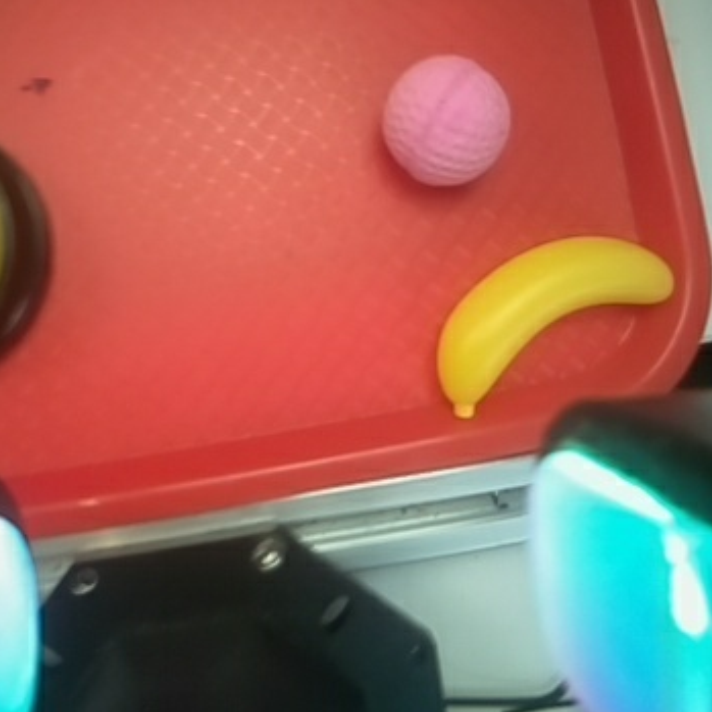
Prompt: Please work out how wide the pink ball @ (x=447, y=119) is.
a: 2.4 inches
b: 1.5 inches
c: 1.0 inches
d: 3.8 inches
Response: b

Prompt: How distant is the toy banana @ (x=570, y=276) from the pink ball @ (x=447, y=119)?
a: 1.6 inches
b: 0.6 inches
c: 1.0 inches
d: 2.8 inches
Response: d

Prompt: What's the range from the camera to the toy banana @ (x=570, y=276)?
a: 4.5 inches
b: 8.9 inches
Response: b

